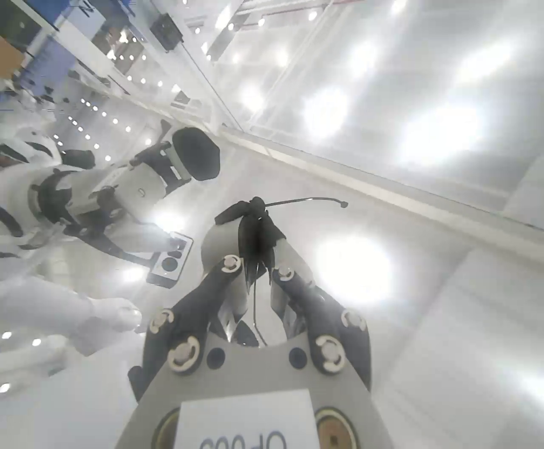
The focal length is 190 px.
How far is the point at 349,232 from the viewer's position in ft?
12.715

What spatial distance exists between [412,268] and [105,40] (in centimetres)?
847.4

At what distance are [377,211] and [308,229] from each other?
1.382 m

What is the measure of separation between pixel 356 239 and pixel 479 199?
1.833 metres

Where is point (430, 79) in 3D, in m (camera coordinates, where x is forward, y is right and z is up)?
(3.352, 2.989, 2.529)

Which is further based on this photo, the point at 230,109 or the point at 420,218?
the point at 230,109

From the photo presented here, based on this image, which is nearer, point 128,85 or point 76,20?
point 76,20

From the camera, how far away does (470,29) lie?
3.183m

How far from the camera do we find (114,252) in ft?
0.730

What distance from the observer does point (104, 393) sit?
32.9cm

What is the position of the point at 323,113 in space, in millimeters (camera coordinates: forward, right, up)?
(4191, 1362, 2422)

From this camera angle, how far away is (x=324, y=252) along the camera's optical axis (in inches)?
158.25

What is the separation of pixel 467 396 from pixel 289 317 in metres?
4.677

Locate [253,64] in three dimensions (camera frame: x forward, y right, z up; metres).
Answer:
(5.314, -0.214, 4.438)

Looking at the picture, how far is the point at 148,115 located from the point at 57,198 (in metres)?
7.830

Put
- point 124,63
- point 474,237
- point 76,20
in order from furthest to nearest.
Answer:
point 124,63, point 76,20, point 474,237

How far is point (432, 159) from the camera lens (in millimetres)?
3234

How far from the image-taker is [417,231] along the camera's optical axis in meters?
3.394

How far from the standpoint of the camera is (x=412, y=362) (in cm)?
309.2

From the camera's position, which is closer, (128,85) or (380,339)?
(380,339)

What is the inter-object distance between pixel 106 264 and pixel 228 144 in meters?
4.729

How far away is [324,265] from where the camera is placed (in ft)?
13.051

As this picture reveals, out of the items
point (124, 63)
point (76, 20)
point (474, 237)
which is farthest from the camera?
point (124, 63)
